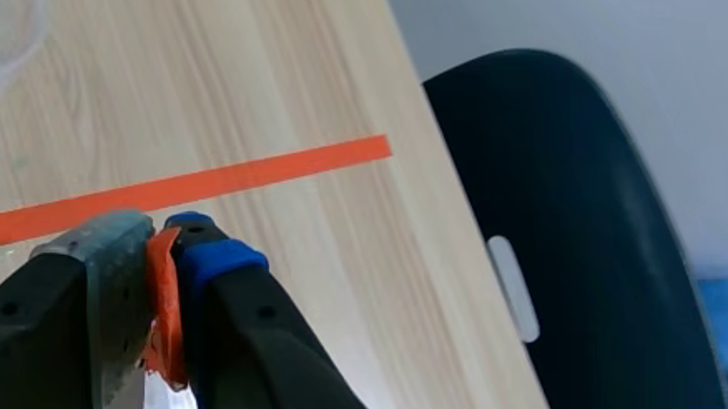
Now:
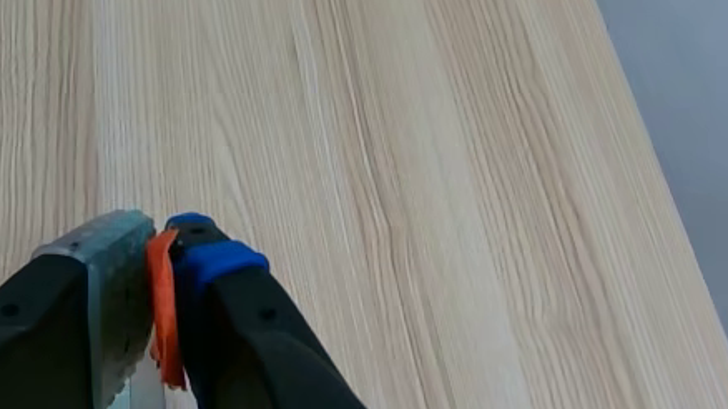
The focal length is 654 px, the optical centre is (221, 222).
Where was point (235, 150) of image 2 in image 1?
out of view
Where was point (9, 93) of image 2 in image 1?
out of view
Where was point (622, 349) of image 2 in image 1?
[331, 18]
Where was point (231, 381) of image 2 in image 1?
on the gripper
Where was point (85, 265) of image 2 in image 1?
on the gripper
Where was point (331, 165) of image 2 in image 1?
out of view
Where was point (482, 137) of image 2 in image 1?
out of view
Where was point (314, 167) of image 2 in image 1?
out of view
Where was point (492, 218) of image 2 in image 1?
out of view
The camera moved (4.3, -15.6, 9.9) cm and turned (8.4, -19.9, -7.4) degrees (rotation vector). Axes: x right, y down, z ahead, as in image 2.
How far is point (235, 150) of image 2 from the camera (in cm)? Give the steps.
Same point in image 1: out of view, so can't triangulate
Depth ~ 43.0 cm
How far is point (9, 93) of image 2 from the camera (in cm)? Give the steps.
Same point in image 1: out of view, so can't triangulate
Depth ~ 42.0 cm
